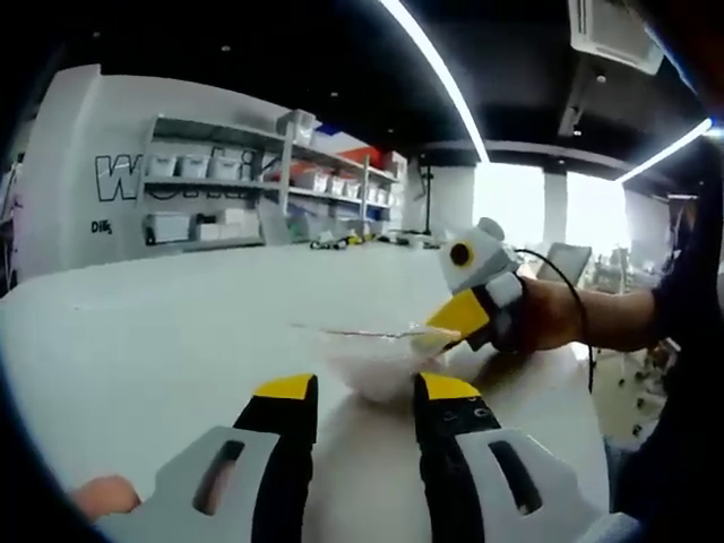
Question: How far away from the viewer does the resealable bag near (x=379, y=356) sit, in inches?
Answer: The depth is 5.0 in.

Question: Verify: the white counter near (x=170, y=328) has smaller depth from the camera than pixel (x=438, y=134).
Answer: yes

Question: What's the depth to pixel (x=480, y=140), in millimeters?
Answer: It's roughly 3328 mm from the lens.

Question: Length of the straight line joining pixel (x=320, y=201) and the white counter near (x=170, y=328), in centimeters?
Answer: 339.6 cm

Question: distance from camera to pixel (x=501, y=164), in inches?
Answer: The depth is 172.0 in.

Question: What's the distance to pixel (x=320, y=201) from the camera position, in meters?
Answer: It's about 3.399 m away.

